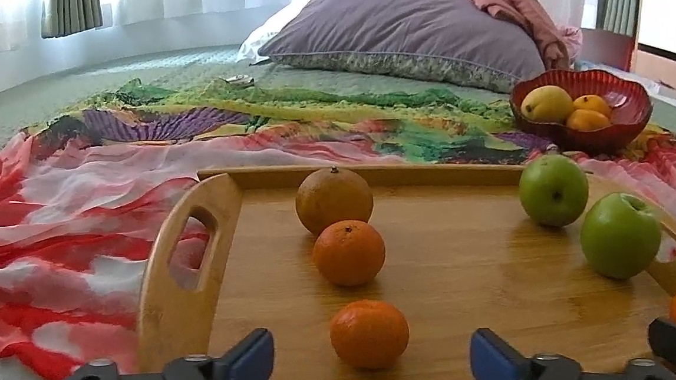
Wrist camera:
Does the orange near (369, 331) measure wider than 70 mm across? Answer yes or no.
no
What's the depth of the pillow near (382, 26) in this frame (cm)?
91.1 cm, roughly.
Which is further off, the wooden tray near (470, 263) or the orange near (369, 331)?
The wooden tray, by depth.
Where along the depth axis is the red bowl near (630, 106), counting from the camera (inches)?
21.8 in or so.
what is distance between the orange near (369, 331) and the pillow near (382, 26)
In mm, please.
The distance is about 876 mm.
